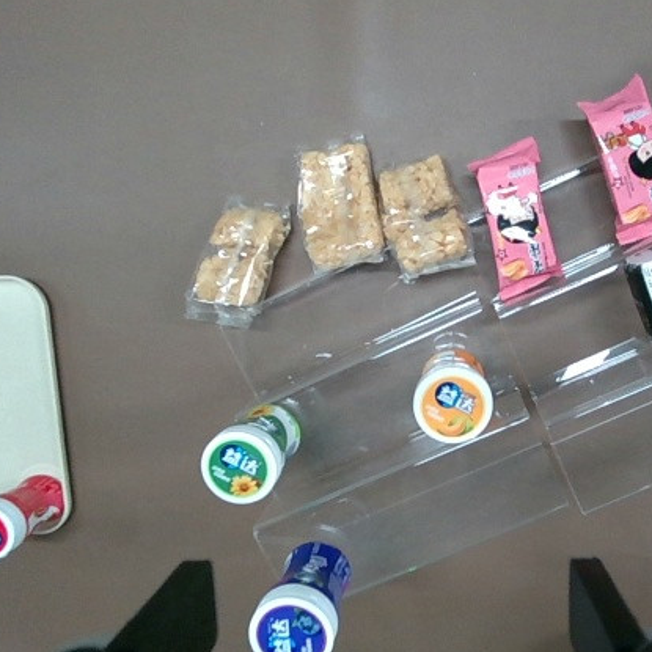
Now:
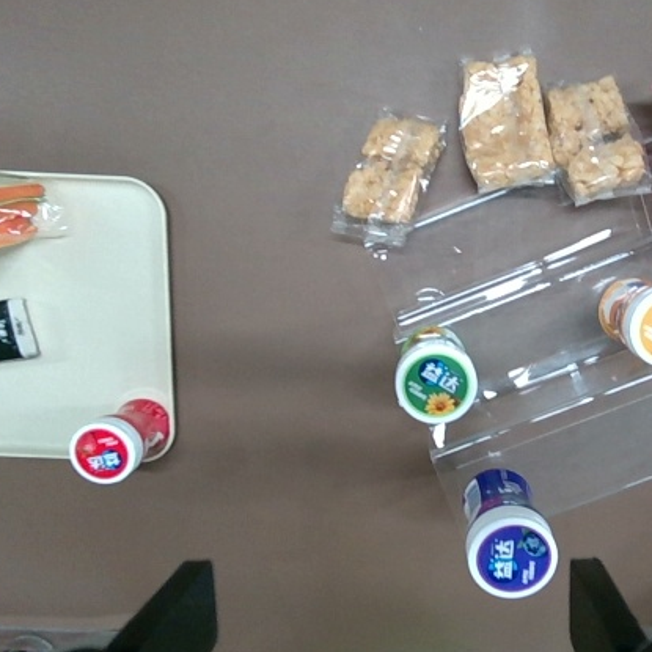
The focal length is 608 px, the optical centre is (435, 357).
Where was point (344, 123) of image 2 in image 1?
[200, 214]
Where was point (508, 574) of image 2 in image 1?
[287, 651]
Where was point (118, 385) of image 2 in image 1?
[18, 463]
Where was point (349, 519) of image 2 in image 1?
[238, 581]
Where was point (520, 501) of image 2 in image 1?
[311, 578]
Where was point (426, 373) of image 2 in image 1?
[227, 457]
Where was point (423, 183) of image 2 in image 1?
[264, 267]
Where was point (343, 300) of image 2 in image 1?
[213, 376]
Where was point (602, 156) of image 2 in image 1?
[424, 233]
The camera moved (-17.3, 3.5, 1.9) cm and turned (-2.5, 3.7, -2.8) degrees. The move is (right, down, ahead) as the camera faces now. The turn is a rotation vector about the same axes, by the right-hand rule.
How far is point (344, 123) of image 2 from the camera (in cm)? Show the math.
Same point in image 1: (200, 214)
Lens distortion: small
Corrected for the turn = (200, 214) rotated by (2.5, -3.7, 2.8) degrees = (159, 169)
Parallax in x = 159 - 344 = -185 px
Pixels from centre = 159 - 435 = -276 px
Depth = (focal length × move right - pixels from centre × move ahead) / parallax = (608 × (-17.3) - (-276) × 1.9) / (-185) = (-10518.4 - (-524.4)) / (-185) = -9994 / (-185) = 54.0 cm
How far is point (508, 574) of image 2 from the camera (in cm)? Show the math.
Same point in image 1: (287, 651)
Lens distortion: small
Corrected for the turn = (287, 651) rotated by (2.5, -3.7, 2.8) degrees = (234, 616)
Parallax in x = 234 - 508 = -274 px
Pixels from centre = 234 - 435 = -201 px
Depth = (focal length × move right - pixels from centre × move ahead) / parallax = (608 × (-17.3) - (-201) × 1.9) / (-274) = (-10518.4 - (-381.9)) / (-274) = -10136.5 / (-274) = 37.0 cm
